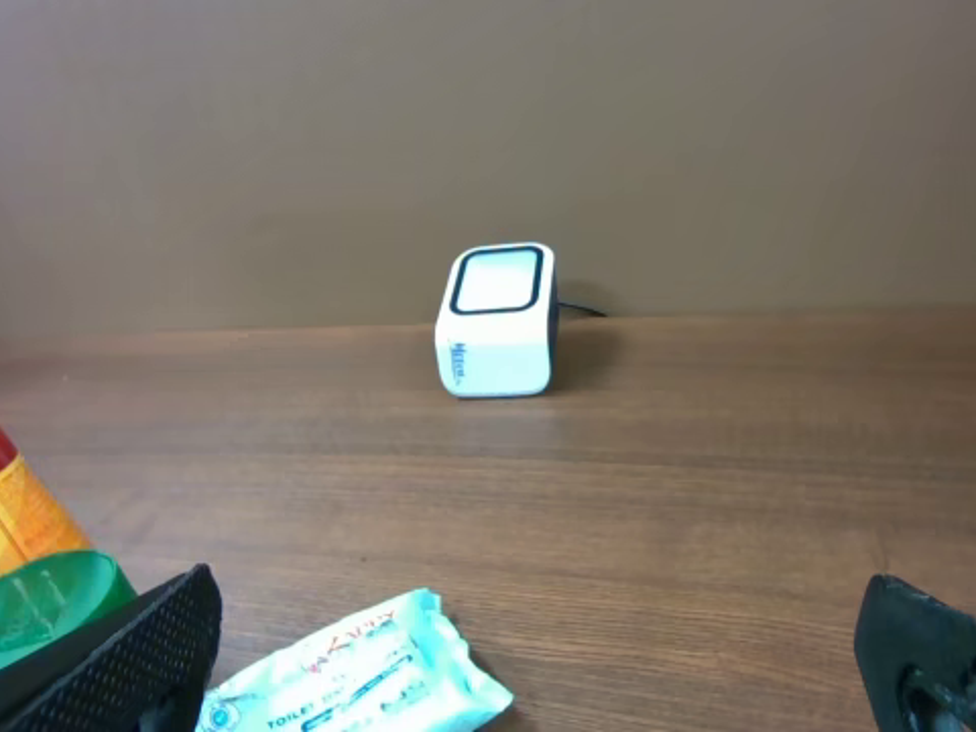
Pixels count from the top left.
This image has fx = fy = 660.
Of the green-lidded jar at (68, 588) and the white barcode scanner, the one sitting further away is the white barcode scanner.
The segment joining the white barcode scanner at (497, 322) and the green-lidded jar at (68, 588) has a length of 0.312 meters.
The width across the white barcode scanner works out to 0.093 meters.
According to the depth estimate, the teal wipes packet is 0.270 meters from the camera.
